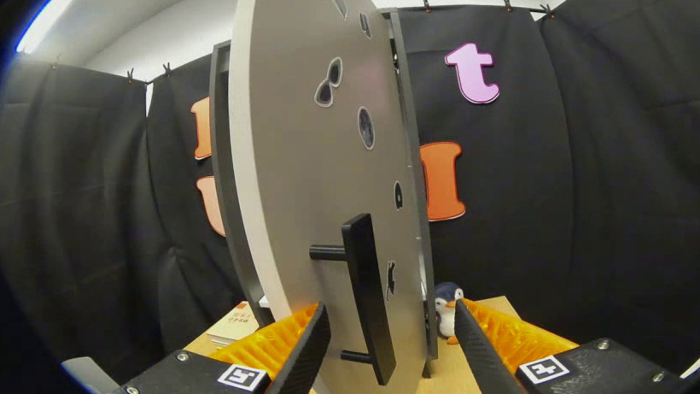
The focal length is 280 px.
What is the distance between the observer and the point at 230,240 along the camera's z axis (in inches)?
19.67

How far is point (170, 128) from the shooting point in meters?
1.041

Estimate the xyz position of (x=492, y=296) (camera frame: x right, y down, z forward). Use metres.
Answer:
(0.516, 0.432, 0.886)

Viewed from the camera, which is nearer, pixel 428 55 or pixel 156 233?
pixel 428 55

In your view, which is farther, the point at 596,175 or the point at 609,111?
the point at 596,175

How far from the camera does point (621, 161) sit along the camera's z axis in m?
0.582

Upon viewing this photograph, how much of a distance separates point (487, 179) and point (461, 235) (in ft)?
0.767

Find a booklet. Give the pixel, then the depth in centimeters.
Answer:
[236, 322], 73.6 centimeters

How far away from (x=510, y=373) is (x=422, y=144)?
2.861 feet

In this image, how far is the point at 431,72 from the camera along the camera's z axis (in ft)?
2.764

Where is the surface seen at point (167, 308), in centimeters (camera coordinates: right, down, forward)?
(-85.9, 58.4, 98.3)

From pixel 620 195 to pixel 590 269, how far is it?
0.350 metres

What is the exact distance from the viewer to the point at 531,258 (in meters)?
0.839

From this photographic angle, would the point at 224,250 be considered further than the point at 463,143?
Yes

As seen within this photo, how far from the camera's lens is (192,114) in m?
1.019

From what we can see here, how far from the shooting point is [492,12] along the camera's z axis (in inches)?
29.74

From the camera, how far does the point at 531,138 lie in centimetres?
79.8

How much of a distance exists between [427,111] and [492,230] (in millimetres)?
516

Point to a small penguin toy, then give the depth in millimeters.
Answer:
(446, 305), 643 millimeters
